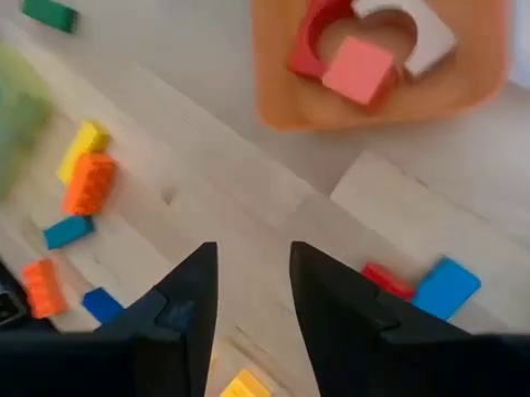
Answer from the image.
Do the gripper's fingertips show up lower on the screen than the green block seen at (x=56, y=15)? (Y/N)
Y
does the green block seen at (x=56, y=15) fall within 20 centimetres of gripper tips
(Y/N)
N
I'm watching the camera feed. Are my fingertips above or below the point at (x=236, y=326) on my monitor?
above
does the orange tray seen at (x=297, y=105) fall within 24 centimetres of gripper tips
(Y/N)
Y
